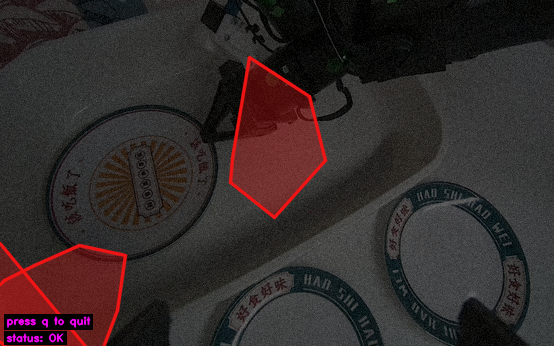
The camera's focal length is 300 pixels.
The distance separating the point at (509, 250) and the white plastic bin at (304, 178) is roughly 27 cm.
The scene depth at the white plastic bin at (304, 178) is 40 cm.
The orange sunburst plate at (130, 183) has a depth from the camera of 38 cm.
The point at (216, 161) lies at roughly 37 cm from the camera.
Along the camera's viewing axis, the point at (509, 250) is 35 cm out.
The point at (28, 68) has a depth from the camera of 36 cm.
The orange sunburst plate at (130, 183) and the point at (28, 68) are 16 cm apart.
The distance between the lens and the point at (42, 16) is 41 cm.
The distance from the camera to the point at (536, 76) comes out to 48 cm.
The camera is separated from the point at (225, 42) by 33 cm.
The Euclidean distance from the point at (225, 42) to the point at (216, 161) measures 13 cm.
